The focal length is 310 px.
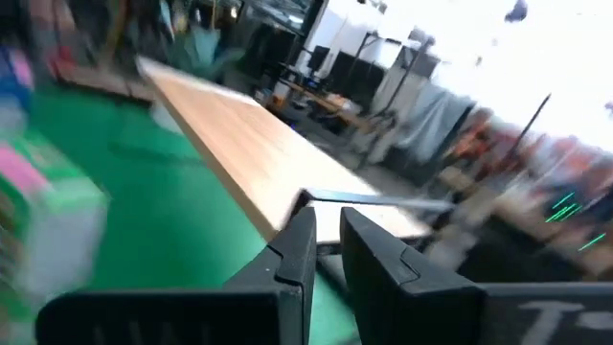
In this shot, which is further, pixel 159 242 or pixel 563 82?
pixel 563 82

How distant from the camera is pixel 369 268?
74mm

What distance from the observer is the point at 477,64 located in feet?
10.523

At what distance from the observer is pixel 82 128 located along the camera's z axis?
1.481 ft

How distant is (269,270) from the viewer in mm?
64

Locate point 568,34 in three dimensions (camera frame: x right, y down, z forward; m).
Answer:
(2.360, -1.223, 2.770)

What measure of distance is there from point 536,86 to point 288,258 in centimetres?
362.6

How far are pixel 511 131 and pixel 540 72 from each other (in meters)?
0.731

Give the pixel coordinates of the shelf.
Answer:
(248,134)

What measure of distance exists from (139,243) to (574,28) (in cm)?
377.6

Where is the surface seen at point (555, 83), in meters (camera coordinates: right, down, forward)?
(2.258, -0.792, 2.791)

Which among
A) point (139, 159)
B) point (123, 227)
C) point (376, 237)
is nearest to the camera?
point (376, 237)

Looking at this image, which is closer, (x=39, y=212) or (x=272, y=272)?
(x=272, y=272)

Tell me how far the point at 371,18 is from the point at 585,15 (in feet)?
6.488

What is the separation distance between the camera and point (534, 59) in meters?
2.907

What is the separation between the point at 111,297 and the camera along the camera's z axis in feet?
0.114

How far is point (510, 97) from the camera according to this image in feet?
9.765

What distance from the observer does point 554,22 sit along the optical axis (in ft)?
9.282
